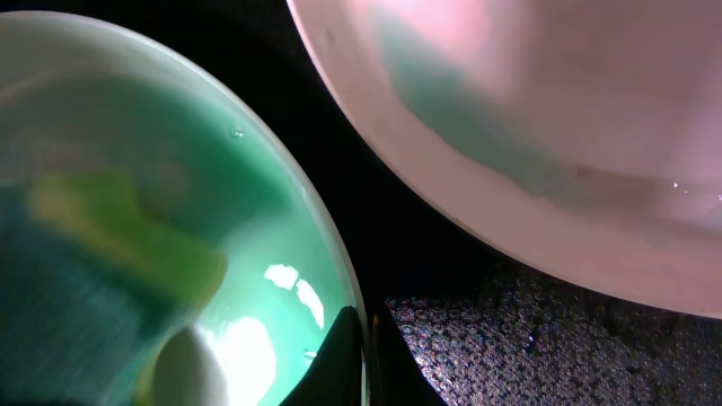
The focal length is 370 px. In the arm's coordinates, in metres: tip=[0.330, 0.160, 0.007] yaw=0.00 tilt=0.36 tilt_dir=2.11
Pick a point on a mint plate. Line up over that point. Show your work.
Mint plate: pixel (170, 169)
Going straight down, the gripper lands at: (365, 315)
Gap right in the picture ~ -0.060 m
Gap up in the picture ~ 0.042 m
Picture right, in the arm's axes = (cos(yaw), sin(yaw)) = (cos(0.00), sin(0.00)) = (1.000, 0.000)
Picture up, in the arm's axes = (-sin(yaw), cos(yaw)) = (0.000, 1.000)
Move = gap right * picture right + gap up * picture up = -0.060 * (1.000, 0.000) + 0.042 * (0.000, 1.000) = (-0.060, 0.042) m
Goal = tip + move = (0.330, 0.160) + (-0.060, 0.042) = (0.270, 0.202) m
Length of the move = sqrt((-0.060)**2 + 0.042**2) = 0.073 m
Lined up to begin with (within 0.02 m)? 0.073 >= 0.02, so no
